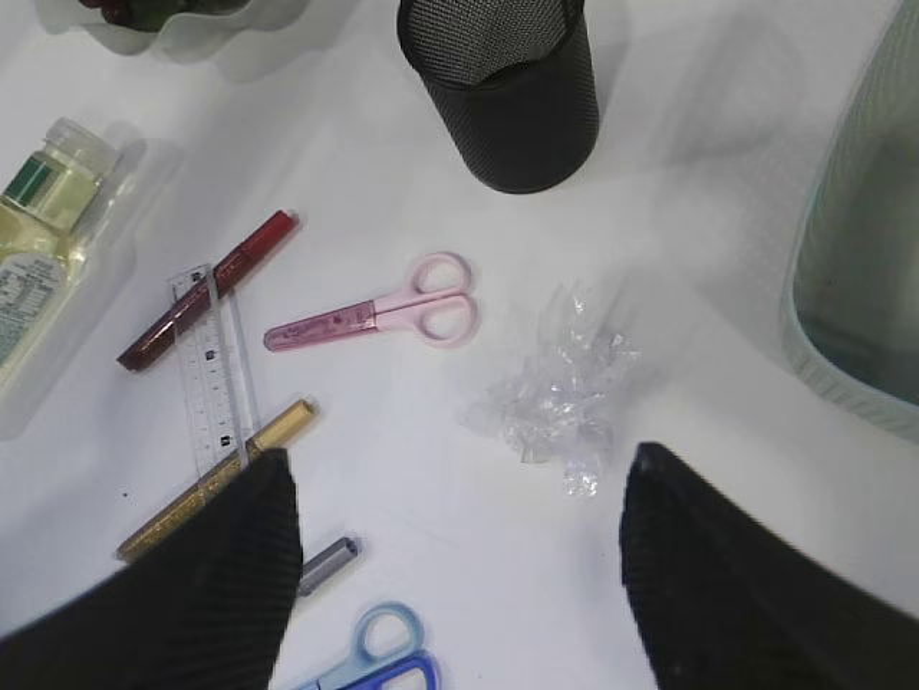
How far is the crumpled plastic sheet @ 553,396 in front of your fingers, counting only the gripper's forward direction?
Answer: 20.4 centimeters
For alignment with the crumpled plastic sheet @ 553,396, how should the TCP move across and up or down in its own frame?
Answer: right: 5.3 centimeters; down: 10.9 centimeters
